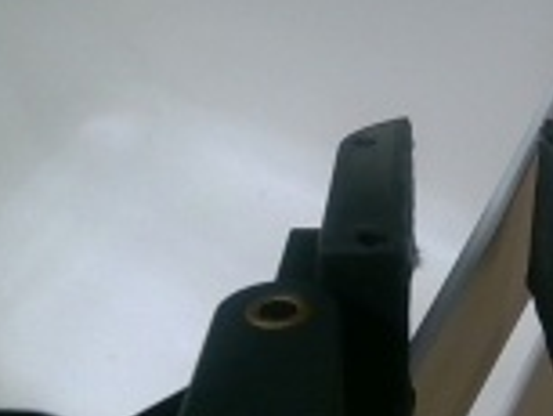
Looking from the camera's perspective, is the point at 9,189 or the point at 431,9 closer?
the point at 431,9

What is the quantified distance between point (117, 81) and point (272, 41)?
3.02 inches

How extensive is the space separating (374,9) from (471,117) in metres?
0.038

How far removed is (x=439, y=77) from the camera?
201mm

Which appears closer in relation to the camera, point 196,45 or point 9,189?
point 196,45

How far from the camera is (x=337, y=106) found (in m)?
0.234

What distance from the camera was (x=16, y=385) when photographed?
26.6 centimetres

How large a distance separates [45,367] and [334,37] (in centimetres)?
14.0

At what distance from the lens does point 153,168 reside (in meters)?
0.284

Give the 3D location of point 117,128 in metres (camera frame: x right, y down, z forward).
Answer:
(-0.056, -0.029, 0.294)

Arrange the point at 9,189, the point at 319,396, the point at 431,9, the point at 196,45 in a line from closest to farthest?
the point at 319,396
the point at 431,9
the point at 196,45
the point at 9,189

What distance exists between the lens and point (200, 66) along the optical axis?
25.9cm

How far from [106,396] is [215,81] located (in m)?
0.103

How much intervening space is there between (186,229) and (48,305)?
0.051m

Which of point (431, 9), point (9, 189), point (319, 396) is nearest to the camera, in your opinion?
point (319, 396)

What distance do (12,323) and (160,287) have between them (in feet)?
0.167

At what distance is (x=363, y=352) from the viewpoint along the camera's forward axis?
75 millimetres

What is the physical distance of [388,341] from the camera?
0.242 ft

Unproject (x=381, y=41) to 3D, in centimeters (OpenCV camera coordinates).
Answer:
(2.8, -4.4, 20.6)

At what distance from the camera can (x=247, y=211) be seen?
10.48 inches

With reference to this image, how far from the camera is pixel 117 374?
10.10 inches

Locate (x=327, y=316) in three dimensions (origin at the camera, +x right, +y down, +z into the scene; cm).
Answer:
(0.5, 0.9, 6.9)

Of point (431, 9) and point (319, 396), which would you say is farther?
point (431, 9)
